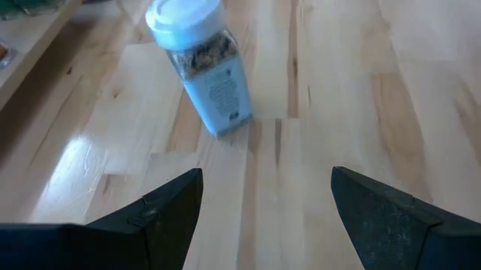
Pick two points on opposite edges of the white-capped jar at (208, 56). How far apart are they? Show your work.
Real span ≈ 4.1 cm
Edges: (178, 72), (236, 43)
Span in the image = sqrt((236 - 178)^2 + (72 - 43)^2) = 65 px
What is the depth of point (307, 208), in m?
0.17
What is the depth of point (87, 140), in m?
0.24
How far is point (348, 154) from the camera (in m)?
0.18
